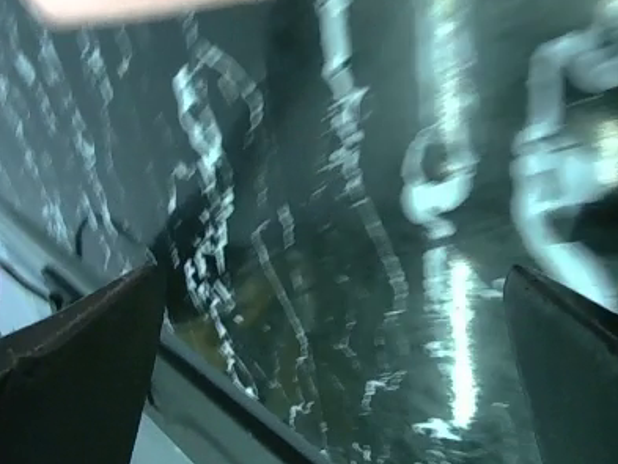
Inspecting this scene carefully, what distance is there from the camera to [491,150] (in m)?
0.157

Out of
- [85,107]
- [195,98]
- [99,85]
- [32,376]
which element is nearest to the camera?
[32,376]

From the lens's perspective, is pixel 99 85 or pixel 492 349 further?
pixel 99 85

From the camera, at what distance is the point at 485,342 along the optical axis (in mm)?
193

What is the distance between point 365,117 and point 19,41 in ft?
1.039

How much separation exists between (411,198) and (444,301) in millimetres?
36

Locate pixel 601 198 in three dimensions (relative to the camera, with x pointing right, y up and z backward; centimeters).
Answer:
(6.8, 0.8, -14.0)

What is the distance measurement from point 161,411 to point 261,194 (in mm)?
355

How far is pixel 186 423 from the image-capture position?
19.85 inches

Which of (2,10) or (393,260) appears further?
(2,10)

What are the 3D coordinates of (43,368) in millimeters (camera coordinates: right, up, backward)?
(-39, -20, -93)

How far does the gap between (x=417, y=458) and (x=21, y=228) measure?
562 millimetres

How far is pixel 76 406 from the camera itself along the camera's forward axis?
104 mm

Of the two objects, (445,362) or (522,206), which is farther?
(445,362)

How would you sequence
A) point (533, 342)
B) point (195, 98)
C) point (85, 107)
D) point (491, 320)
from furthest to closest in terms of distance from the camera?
point (85, 107) → point (195, 98) → point (491, 320) → point (533, 342)

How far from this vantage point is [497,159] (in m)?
0.157

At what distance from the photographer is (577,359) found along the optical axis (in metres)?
0.105

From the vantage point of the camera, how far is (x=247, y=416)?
39.7 cm

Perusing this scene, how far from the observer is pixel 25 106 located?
461mm

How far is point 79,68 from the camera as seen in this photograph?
34.9 centimetres

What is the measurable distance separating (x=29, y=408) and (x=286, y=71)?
0.146m

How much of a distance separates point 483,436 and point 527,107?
0.411 feet

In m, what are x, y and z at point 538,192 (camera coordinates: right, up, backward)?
(0.058, 0.010, -0.152)
